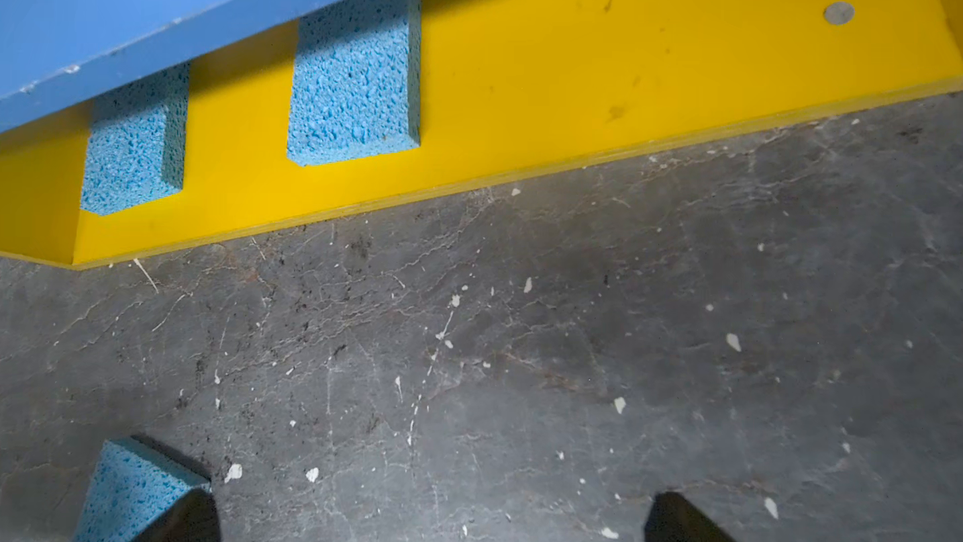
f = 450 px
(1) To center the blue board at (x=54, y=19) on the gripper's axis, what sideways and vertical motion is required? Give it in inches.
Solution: 4.9 in left; 3.4 in up
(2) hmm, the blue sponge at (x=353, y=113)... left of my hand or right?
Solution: left
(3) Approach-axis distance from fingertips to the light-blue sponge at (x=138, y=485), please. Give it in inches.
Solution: 4.3 in
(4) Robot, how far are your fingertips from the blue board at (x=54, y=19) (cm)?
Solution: 17.9 cm
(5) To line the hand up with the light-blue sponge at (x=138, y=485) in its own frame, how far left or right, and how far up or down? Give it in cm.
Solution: 17.0 cm left; 13.3 cm down
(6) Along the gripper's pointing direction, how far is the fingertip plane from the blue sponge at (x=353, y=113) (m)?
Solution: 0.183 m
